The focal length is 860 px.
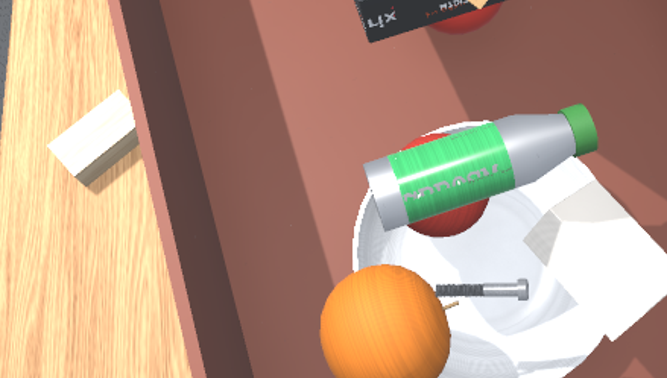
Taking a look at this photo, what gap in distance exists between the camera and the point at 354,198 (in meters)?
0.629

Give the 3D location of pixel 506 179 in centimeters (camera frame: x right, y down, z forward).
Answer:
(10.0, -0.5, 48.8)

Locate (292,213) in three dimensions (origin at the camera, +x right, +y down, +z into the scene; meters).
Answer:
(-0.029, 0.017, 0.629)

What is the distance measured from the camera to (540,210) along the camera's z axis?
0.601 meters

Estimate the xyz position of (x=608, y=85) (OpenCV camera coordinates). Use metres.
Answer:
(0.211, -0.079, 0.640)

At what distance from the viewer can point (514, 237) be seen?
0.600m

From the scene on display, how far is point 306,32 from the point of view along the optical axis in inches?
26.54

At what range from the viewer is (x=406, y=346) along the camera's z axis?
47.4 cm

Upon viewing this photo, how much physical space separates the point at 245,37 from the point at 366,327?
294 millimetres

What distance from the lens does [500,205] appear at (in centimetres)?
60.4

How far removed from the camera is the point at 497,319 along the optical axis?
0.589m

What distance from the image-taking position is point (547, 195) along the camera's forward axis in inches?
23.49

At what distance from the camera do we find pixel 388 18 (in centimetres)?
51.6
